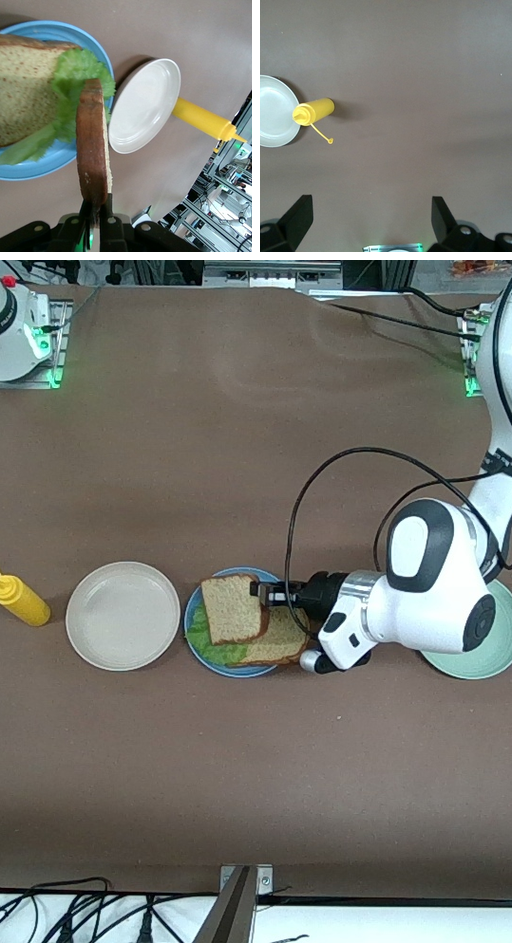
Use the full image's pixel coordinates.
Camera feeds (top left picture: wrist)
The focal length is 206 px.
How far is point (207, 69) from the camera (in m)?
0.56
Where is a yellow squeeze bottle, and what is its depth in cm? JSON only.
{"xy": [202, 121], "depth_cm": 46.0}
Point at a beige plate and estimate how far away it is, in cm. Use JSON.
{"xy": [143, 106], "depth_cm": 42.2}
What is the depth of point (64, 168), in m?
0.36
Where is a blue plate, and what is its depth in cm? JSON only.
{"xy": [46, 162], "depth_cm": 28.4}
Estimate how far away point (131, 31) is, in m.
0.30
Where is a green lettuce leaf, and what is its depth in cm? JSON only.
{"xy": [74, 82], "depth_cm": 19.4}
